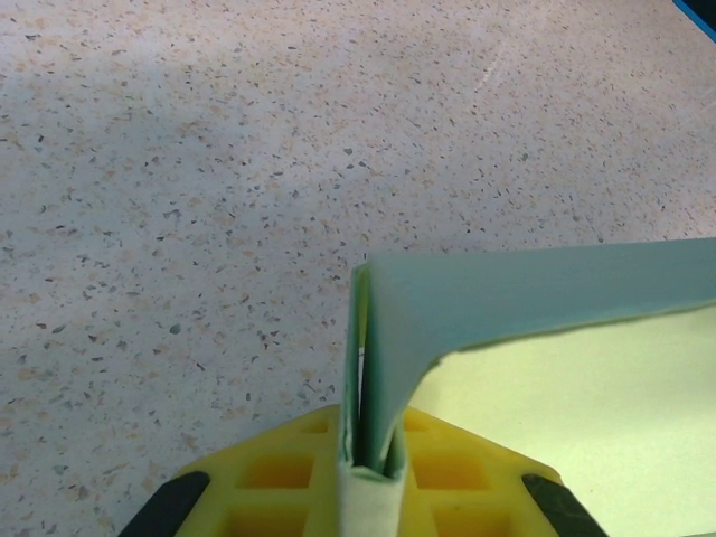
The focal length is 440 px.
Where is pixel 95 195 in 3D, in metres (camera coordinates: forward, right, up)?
(0.150, -0.091, 0.025)

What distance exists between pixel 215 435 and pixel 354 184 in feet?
0.38

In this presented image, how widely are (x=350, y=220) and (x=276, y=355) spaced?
6.6cm

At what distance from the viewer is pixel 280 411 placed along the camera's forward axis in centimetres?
13.7

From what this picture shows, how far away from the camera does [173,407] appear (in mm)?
127

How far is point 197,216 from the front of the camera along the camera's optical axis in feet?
0.52

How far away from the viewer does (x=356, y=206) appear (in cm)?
18.7

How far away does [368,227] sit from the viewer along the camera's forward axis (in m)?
0.18

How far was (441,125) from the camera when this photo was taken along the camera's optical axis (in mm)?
233

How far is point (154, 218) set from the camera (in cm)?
15.3

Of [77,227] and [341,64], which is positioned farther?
[341,64]

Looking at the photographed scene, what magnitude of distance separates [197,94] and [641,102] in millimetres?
326

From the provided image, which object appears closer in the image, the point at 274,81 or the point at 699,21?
the point at 274,81

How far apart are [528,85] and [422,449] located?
0.28m

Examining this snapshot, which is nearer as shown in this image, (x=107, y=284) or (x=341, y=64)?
(x=107, y=284)

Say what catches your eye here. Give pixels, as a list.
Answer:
- paper box [537, 303]

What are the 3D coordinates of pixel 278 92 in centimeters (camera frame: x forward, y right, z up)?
(20.4, -3.8, 8.2)

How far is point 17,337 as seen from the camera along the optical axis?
0.12m
